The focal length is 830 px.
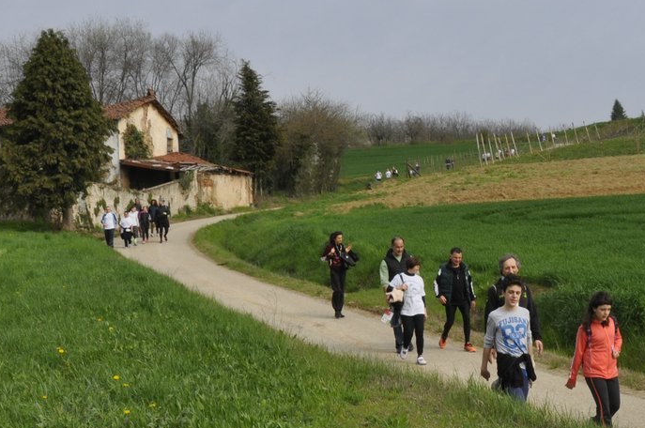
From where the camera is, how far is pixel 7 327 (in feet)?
42.2

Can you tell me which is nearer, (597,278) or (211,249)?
(597,278)

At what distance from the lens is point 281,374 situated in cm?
890

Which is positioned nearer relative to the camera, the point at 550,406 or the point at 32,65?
the point at 550,406

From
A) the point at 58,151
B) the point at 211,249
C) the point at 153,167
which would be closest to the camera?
the point at 211,249

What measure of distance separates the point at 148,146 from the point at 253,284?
38972 millimetres

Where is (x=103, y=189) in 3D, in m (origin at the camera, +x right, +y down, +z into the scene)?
(-11.61, -1.50, 48.17)

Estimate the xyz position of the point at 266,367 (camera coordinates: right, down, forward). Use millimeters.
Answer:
(-553, 1614, 9333)

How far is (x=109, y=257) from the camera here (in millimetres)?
24900

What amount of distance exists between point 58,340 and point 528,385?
5.85 m

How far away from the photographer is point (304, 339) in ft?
44.0

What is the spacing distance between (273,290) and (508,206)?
1810 cm

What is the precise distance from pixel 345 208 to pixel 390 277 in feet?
104

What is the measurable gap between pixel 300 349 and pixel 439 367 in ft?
7.33

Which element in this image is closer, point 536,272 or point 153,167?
point 536,272

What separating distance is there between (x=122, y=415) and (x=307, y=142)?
60997 millimetres

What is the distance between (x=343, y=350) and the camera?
42.7 ft

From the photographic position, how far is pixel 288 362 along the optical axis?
9.58 m

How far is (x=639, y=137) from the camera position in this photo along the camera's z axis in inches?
2866

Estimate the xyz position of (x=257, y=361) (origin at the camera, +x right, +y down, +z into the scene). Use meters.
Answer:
(-0.66, 1.59, 9.55)

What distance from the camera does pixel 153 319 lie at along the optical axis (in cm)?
1271

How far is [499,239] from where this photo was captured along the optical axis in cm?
2366

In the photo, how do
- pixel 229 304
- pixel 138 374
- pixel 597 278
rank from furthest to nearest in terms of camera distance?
1. pixel 229 304
2. pixel 597 278
3. pixel 138 374
